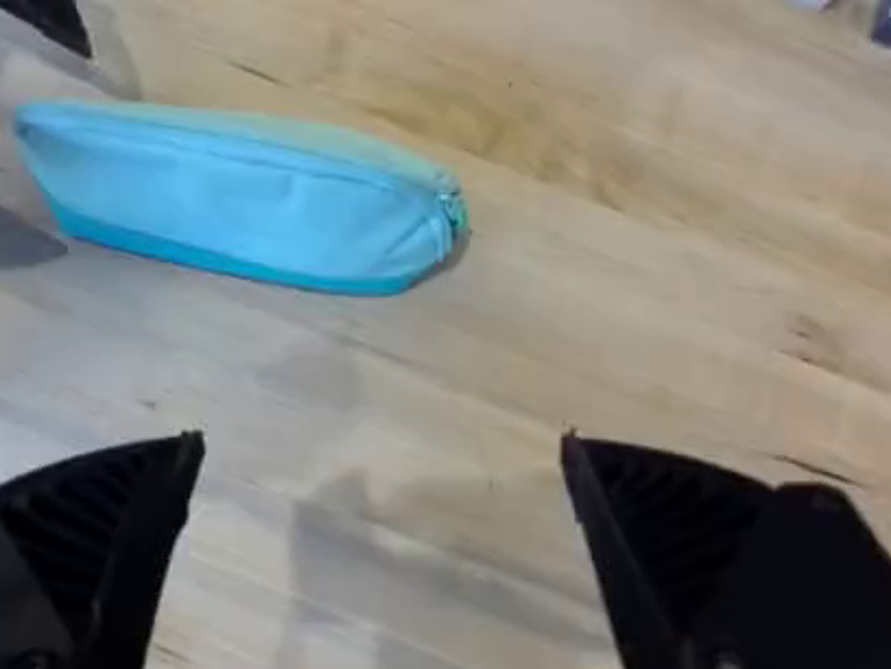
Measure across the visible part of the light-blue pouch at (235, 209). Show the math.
Physical size ~ 8.9 cm
Edges: (226, 271), (250, 115)
Size in the image = sqrt((250 - 226)**2 + (271 - 115)**2) = 158 px
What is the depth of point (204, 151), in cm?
39.4
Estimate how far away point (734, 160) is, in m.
0.487
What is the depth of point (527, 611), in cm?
45.7
